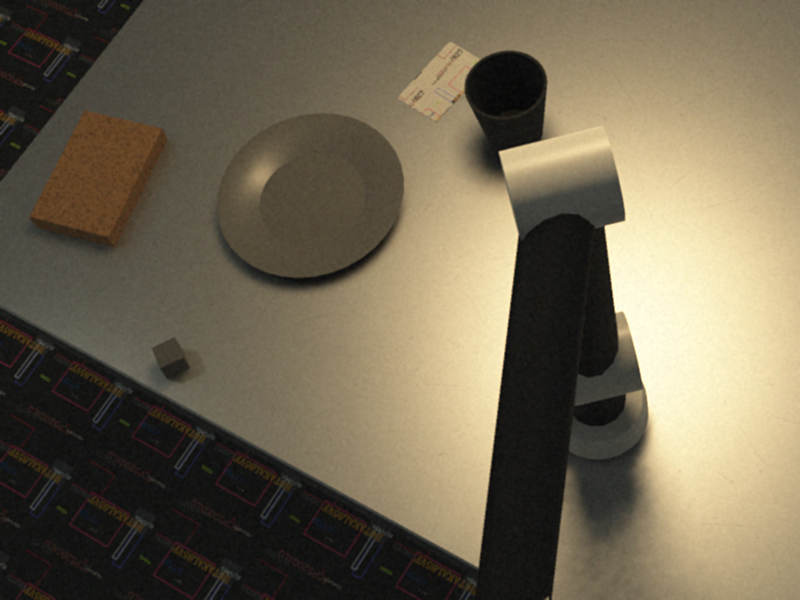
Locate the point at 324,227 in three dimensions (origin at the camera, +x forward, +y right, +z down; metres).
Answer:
(1.653, -0.075, -0.072)

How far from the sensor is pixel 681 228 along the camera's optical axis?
1589 mm

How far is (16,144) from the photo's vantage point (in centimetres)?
282.7

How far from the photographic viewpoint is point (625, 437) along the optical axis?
57.68 inches

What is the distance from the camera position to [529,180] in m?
1.14

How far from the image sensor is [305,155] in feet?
5.57

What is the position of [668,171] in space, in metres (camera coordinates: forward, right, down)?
(1.620, 0.263, -0.126)

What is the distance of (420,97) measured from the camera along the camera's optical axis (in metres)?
1.71

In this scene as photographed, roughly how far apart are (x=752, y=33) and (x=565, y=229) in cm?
63.2

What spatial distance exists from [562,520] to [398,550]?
92.3 cm

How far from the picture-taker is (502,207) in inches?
64.31

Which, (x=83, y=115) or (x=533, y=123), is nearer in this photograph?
(x=533, y=123)

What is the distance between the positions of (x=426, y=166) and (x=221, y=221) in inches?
8.41

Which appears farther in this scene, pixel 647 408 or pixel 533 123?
pixel 533 123

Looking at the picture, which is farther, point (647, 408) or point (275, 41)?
point (275, 41)

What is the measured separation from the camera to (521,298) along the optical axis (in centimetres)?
114.3

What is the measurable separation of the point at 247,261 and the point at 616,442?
1.367ft

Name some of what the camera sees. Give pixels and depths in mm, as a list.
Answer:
- box (99,178): 1705 mm
- cup (507,96): 1665 mm
